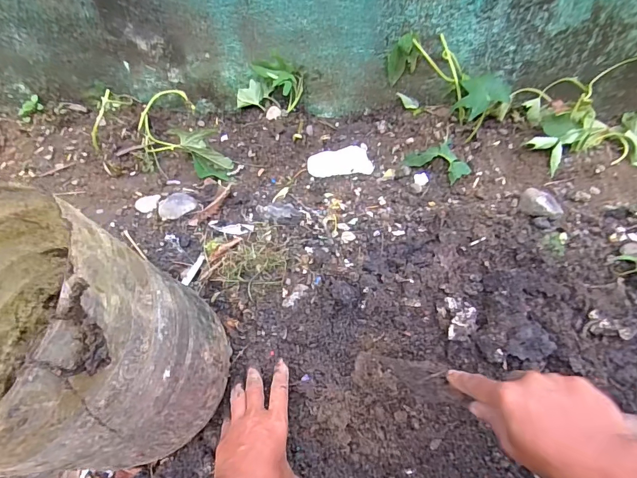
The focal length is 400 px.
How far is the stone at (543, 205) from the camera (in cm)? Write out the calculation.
Endpoints: (519, 200), (563, 212)
Physical span ~ 7.2 cm
Span in the image = sqrt((563 - 519)**2 + (212 - 200)**2) = 46 px
Depth = focal length * physical span / span in the image = 400 * 7.2 / 46 = 62.6 cm
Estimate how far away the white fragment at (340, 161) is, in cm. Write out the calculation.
Endpoints: (306, 167), (372, 162)
Physical span ~ 11.7 cm
Span in the image = sqrt((372 - 306)**2 + (167 - 162)**2) = 66 px
Depth = focal length * physical span / span in the image = 400 * 11.7 / 66 = 70.9 cm
